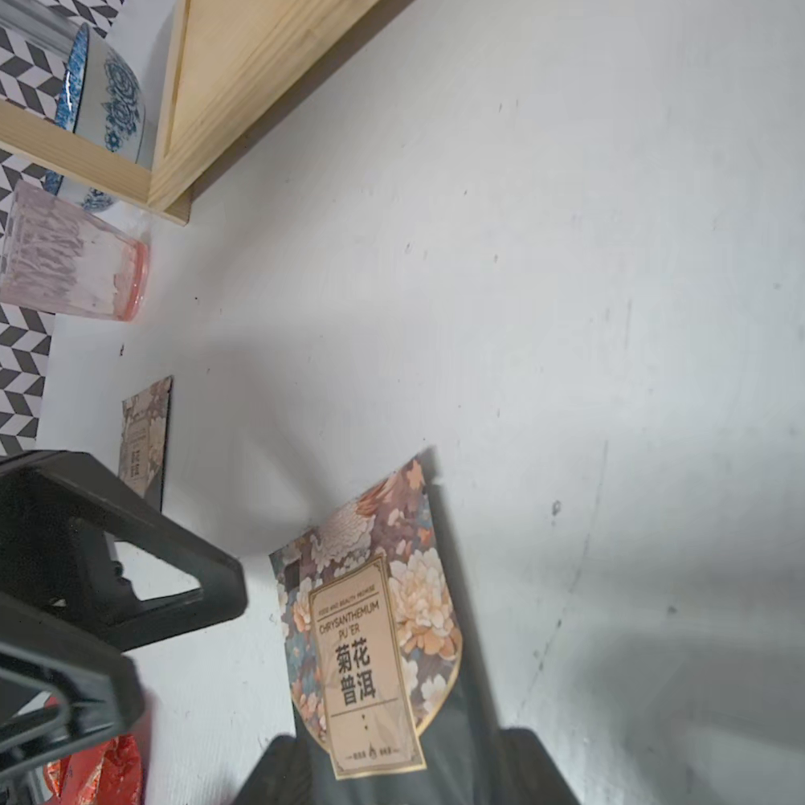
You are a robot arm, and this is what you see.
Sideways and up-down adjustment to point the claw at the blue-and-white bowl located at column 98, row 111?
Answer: 16.5 cm to the left, 11.0 cm up
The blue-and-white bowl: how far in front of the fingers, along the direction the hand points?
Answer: approx. 32.0 cm
